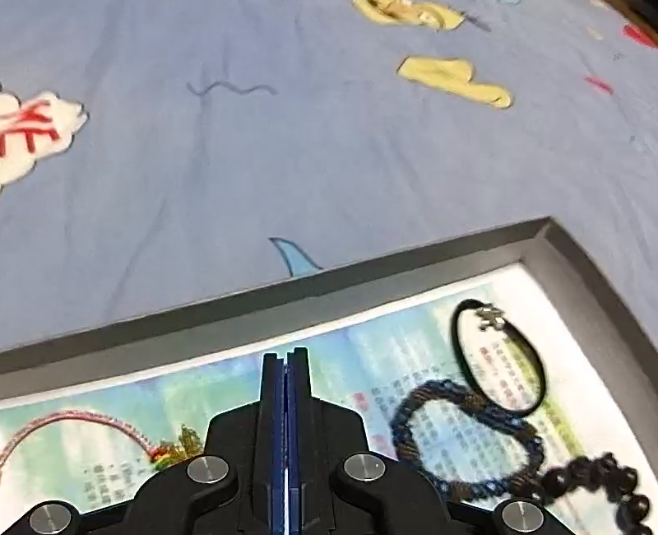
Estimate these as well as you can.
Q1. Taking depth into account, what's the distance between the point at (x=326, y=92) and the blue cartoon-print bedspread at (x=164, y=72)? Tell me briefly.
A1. About 11.0 cm, straight-line.

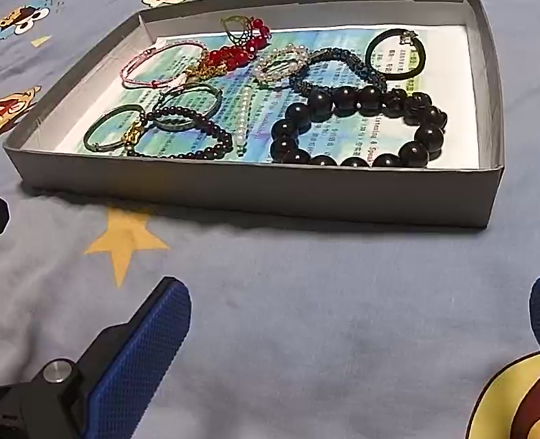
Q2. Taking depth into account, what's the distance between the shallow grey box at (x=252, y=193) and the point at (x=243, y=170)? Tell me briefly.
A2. About 1.5 cm, straight-line.

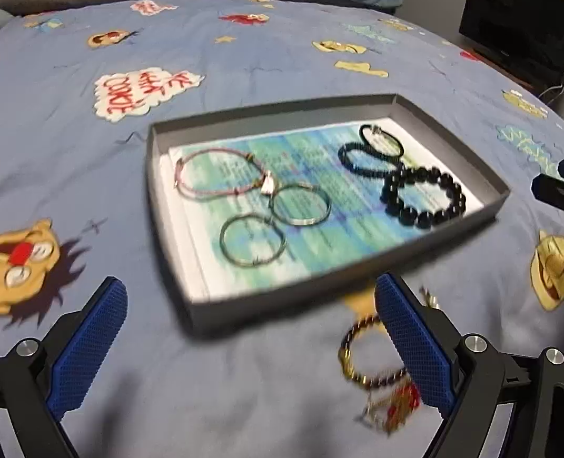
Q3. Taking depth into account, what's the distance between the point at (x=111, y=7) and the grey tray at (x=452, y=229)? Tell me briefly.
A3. About 99.0 cm, straight-line.

